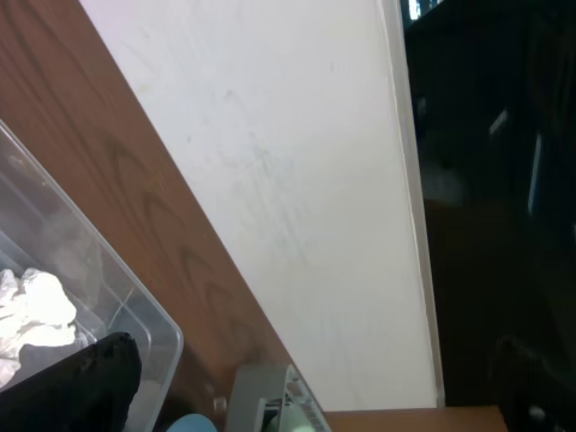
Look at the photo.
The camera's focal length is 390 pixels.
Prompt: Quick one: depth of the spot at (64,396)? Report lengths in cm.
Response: approximately 7.3 centimetres

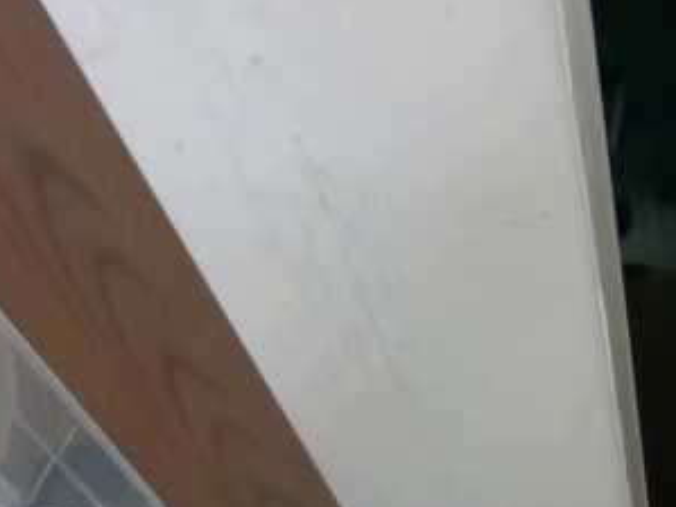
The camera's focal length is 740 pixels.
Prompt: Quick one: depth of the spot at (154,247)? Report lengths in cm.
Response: approximately 65.5 centimetres

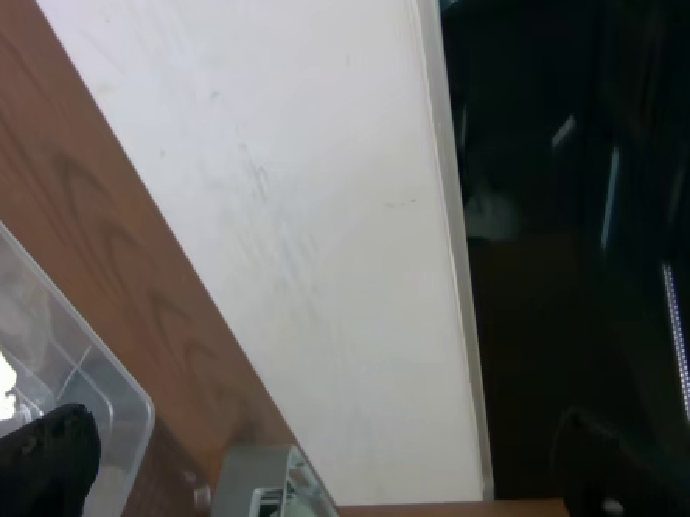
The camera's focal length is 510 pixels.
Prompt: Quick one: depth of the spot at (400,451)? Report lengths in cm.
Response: approximately 106.2 centimetres

